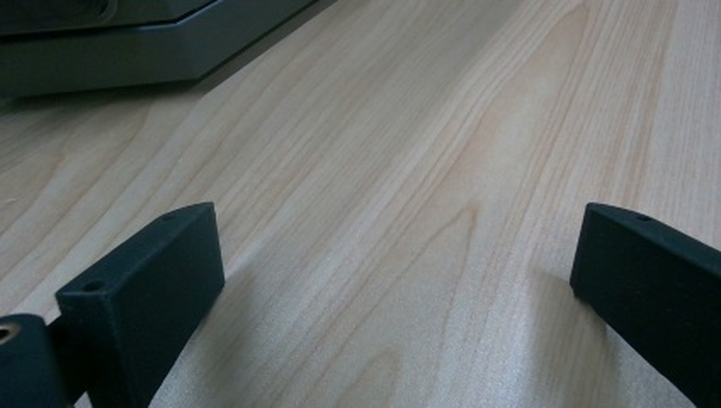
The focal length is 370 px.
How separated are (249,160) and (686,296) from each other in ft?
0.429

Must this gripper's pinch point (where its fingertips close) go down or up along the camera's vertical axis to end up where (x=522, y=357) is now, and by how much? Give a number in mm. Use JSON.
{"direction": "down", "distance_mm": 32}

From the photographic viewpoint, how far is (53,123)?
15.9cm

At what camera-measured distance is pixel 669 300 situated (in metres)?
0.067

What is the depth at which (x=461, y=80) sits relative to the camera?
166mm

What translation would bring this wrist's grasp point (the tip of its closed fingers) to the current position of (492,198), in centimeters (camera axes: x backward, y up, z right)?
(-1.2, 1.0, 3.5)

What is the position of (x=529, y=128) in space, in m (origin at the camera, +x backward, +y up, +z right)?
(-0.145, 0.030, 0.067)

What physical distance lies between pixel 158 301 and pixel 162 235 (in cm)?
1.3

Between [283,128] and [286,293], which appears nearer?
[286,293]

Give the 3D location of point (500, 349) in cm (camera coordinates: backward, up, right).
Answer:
(-9.6, -3.8, 3.7)

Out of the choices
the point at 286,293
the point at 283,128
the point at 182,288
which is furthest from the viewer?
the point at 283,128

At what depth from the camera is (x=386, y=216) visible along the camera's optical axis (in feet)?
0.403

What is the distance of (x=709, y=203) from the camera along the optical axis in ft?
0.396

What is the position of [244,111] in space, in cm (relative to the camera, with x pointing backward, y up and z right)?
(-15.9, 4.0, -5.0)

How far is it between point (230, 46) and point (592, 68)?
168 mm

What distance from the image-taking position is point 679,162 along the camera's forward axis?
13.2 centimetres

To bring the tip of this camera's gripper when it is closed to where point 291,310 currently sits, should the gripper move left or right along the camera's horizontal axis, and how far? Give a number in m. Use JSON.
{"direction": "left", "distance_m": 0.029}

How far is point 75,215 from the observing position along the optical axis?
128 mm

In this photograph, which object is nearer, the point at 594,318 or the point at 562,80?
the point at 594,318

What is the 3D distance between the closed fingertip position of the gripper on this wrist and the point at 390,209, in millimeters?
12

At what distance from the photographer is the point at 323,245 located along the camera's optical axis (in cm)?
11.7

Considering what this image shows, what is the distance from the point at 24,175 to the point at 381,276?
14.2cm

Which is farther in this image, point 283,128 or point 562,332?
point 283,128

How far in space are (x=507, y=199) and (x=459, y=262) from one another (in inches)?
1.20

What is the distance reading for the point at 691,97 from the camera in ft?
0.503

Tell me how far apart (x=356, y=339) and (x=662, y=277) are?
6.9 cm

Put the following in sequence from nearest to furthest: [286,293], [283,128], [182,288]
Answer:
1. [182,288]
2. [286,293]
3. [283,128]
